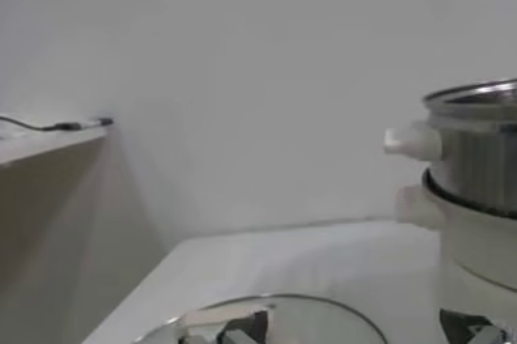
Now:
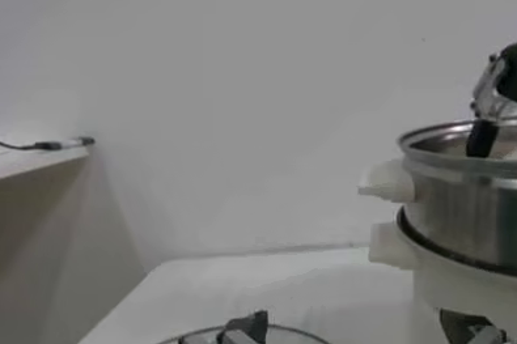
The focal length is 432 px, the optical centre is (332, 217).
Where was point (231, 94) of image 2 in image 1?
[245, 69]
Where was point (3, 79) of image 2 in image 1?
[20, 62]
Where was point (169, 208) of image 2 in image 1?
[188, 187]
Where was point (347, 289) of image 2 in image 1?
[369, 260]
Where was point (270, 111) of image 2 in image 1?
[285, 85]
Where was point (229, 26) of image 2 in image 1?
out of view
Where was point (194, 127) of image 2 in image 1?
[210, 104]
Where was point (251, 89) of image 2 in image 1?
[266, 63]
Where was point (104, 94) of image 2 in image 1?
[119, 74]
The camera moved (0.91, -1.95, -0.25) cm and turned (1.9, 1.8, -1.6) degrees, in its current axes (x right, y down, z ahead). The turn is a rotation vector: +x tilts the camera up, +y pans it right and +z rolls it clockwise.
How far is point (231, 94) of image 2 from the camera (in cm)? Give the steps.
Match in image 1: (245, 69)
Lens distortion: small
Corrected for the turn = (245, 69) rotated by (-1.9, -1.8, 1.6) degrees = (236, 81)
Parallax in y = 81 − 94 = -13 px
Pixels from centre = 81 − 217 = -136 px
Depth = (focal length × move down − pixels from centre × move ahead) ÷ parallax = (432 × (-1.95) − (-136) × (-0.25)) ÷ (-13) = (-842.4 − 34) ÷ (-13) = -876.4 ÷ (-13) = 67.4 cm
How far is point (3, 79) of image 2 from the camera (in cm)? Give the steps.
Match in image 1: (20, 62)
Lens distortion: too large to triangulate
Depth by eye ≈ 67.3 cm
